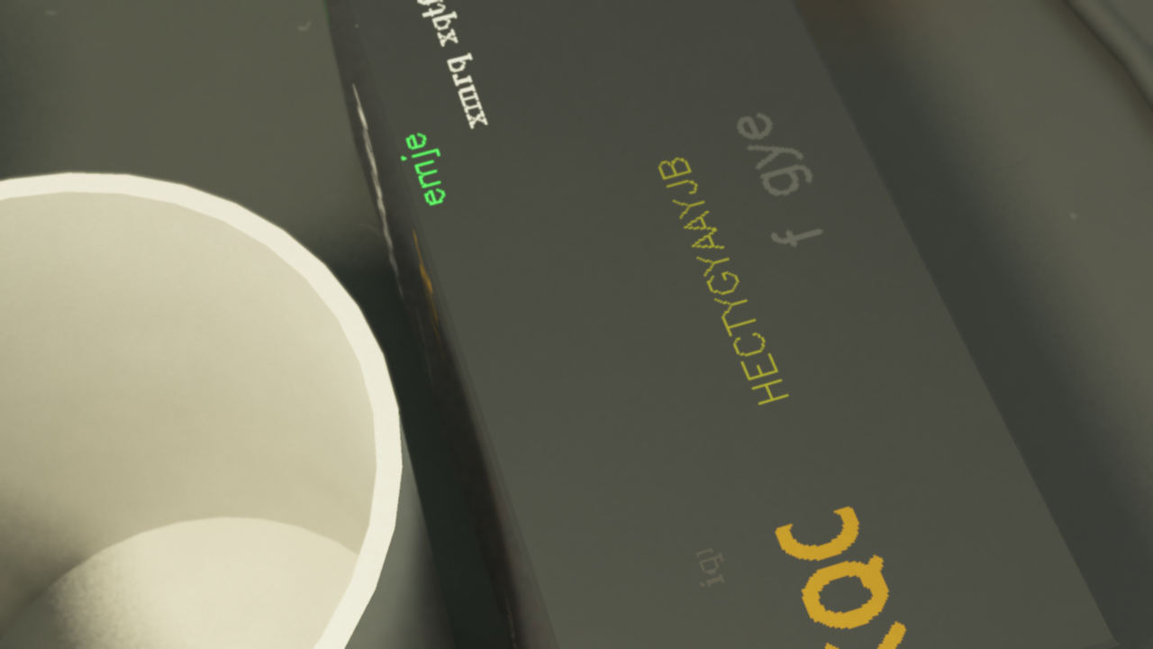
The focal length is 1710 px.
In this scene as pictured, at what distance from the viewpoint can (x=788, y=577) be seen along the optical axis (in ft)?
0.68

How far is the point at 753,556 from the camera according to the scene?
0.687 feet

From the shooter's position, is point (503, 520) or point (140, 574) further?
point (140, 574)

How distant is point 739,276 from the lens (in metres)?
0.23

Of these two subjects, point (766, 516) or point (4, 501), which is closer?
point (766, 516)

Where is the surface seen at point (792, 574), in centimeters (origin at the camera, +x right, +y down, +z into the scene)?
(2.6, 3.0, 20.8)

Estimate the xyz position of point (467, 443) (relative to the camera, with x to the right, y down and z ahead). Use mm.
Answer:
(-16, 18, 258)

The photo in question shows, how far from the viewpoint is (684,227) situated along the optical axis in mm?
235

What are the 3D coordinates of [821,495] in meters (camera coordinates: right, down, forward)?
(0.031, 0.021, 0.214)

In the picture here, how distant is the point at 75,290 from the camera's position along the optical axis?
0.812 ft

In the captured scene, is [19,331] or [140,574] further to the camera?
[140,574]

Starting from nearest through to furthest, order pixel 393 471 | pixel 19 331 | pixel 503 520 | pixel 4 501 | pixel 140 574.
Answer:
1. pixel 393 471
2. pixel 503 520
3. pixel 19 331
4. pixel 4 501
5. pixel 140 574

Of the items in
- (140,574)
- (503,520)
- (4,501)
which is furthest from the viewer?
(140,574)

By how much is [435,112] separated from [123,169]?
0.452ft

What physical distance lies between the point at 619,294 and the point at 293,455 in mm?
81

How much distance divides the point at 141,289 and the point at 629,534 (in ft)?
0.28

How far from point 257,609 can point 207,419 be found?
0.04m

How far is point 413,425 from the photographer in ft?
1.08

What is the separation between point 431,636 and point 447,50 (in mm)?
85

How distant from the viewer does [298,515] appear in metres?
0.31

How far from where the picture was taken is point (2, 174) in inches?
14.25

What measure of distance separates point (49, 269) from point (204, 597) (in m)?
0.09

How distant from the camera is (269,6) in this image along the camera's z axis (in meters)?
0.39
